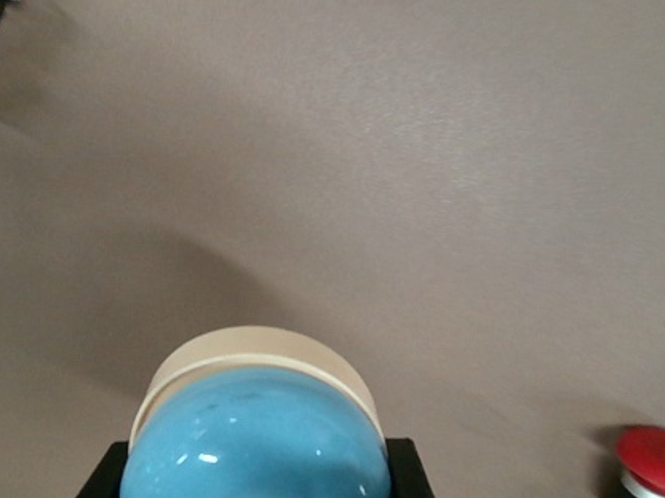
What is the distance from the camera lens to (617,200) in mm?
238

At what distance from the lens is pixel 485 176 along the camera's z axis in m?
0.23

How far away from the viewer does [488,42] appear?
222 mm

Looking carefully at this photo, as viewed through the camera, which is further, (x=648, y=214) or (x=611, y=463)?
(x=611, y=463)

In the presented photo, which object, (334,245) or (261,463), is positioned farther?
(334,245)

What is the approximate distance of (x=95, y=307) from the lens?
22.6cm

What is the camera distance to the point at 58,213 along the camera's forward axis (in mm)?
218

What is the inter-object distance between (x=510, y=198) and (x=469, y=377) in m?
0.07

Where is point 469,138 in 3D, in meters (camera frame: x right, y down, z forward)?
(0.050, -0.041, 0.228)

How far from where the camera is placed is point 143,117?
0.705ft

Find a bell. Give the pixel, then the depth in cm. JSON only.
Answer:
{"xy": [256, 494], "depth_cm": 11.5}

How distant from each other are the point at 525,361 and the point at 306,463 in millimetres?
152

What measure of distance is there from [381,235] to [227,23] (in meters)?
0.09

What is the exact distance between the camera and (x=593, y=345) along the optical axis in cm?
24.9

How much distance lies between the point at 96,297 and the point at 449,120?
145mm

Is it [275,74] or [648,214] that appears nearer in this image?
[275,74]

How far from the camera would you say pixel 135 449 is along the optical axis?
0.13 metres

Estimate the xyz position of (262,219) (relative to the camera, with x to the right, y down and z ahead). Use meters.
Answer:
(-0.026, -0.011, 0.226)
